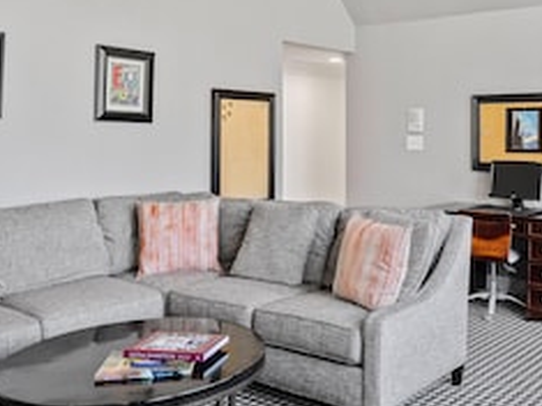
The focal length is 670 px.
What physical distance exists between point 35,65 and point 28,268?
1.26 metres

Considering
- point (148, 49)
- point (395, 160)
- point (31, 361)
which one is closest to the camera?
point (31, 361)

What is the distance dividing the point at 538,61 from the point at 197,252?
310cm

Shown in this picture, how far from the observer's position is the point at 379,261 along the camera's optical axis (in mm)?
3358

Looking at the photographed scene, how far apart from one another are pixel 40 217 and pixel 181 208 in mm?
804

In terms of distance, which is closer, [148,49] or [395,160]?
[148,49]

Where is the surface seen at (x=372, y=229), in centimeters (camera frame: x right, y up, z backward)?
(55, -13, -349)

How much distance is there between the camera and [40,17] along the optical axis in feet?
14.5

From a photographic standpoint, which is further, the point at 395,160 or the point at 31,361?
the point at 395,160

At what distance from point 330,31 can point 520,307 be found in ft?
9.94

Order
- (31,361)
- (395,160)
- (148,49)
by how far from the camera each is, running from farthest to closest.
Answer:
(395,160) → (148,49) → (31,361)

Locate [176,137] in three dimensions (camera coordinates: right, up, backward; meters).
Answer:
(-0.65, 0.50, -5.15)

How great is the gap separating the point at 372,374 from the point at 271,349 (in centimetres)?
62

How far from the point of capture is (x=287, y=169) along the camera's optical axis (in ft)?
28.2

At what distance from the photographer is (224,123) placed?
17.8 feet

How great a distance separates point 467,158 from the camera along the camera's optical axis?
5745 mm

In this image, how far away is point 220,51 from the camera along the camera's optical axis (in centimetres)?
532

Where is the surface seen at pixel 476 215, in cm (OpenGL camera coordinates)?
(160, -10, -501)

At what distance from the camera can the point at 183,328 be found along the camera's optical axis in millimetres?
3065

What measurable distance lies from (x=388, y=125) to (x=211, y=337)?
13.2ft

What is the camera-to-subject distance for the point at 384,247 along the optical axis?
3.37 metres

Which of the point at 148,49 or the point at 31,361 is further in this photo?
the point at 148,49

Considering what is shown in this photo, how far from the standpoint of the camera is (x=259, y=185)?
5.70m
